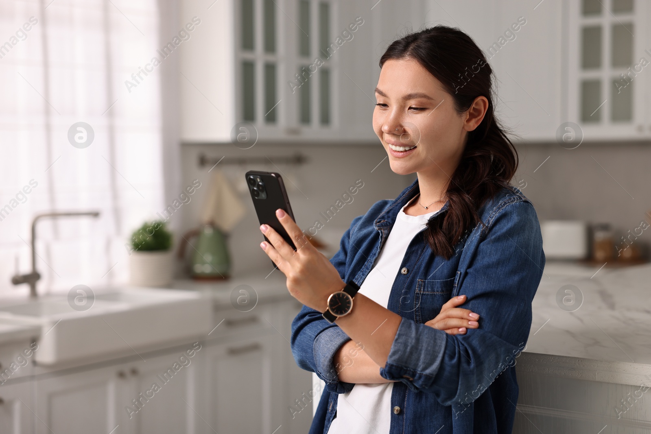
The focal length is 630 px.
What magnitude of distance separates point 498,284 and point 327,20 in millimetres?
2584

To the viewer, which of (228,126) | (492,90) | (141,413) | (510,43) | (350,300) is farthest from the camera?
(510,43)

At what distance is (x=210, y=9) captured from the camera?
110 inches

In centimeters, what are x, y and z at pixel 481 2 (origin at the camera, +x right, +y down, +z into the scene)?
(83, -115, 334)

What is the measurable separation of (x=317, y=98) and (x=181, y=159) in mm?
747

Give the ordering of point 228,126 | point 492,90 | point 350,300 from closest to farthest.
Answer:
point 350,300 < point 492,90 < point 228,126

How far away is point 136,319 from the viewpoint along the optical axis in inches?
87.7

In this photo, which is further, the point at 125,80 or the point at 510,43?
the point at 510,43

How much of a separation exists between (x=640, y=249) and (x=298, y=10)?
7.16 ft

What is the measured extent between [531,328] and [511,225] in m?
0.40

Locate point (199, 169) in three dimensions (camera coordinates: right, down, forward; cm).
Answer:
(-61, -23, 304)

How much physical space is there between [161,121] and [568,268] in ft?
7.02

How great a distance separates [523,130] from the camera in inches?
128

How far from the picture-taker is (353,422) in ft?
3.40

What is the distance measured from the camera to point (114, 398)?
223 cm

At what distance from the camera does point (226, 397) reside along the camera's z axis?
105 inches

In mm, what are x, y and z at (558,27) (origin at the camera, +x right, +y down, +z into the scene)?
(1167, -952, 3133)

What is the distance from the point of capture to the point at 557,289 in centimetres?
164

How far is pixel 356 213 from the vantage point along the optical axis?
3.95m

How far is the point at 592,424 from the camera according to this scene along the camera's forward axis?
1.02m

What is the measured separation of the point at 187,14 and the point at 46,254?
1.25 metres

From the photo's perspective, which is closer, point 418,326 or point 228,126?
point 418,326

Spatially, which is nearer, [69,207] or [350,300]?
[350,300]
